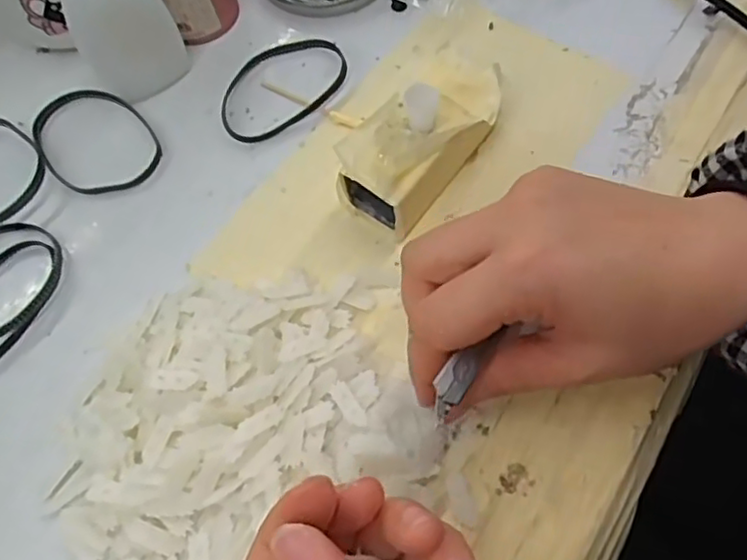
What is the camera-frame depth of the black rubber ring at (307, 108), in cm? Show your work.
Edges: (222, 124), (342, 52)
Physical span parallel to the image plane: about 7.0 cm
Span in the image = sqrt((342 - 222)^2 + (124 - 52)^2) = 140 px
Focal length: about 650 px
Distance = focal length * physical span / span in the image = 650 * 7.0 / 140 = 32.5 cm
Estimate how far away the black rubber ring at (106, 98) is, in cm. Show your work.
Edges: (33, 142), (161, 143)
Physical span parallel to the image plane: about 6.1 cm
Span in the image = sqrt((161 - 33)^2 + (143 - 142)^2) = 128 px
Distance = focal length * physical span / span in the image = 650 * 6.1 / 128 = 31.0 cm
